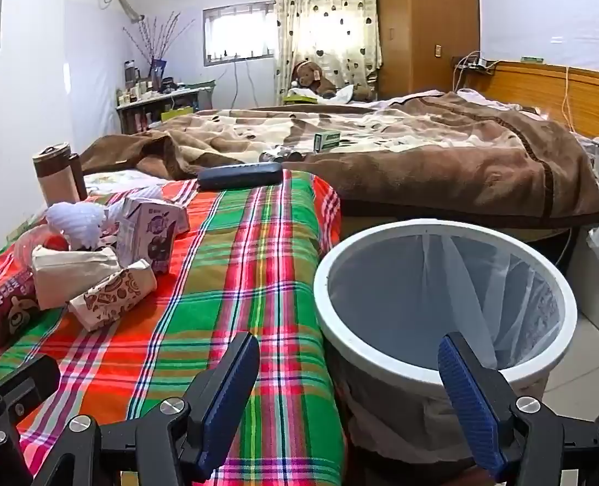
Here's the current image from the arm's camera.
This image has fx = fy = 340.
<question>Q: distance between the spot at (163, 45) and the spot at (327, 89)?
[A] 100 centimetres
[B] 67 centimetres
[C] 148 centimetres</question>
<answer>C</answer>
<question>depth check: the spot at (346, 134) beyond the spot at (463, 304)?
[A] Yes
[B] No</question>
<answer>A</answer>
<question>How far from the camera would you say the spot at (327, 89) is?
[A] 1098 centimetres
[B] 526 centimetres
[C] 252 centimetres</question>
<answer>C</answer>
<question>What's the range from the camera to the spot at (484, 24)?
[A] 80 centimetres
[B] 168 centimetres</question>
<answer>B</answer>
<question>What's the camera depth reading for the spot at (589, 108)?
[A] 92 centimetres
[B] 15 centimetres
[C] 28 centimetres
[D] 51 centimetres</question>
<answer>A</answer>
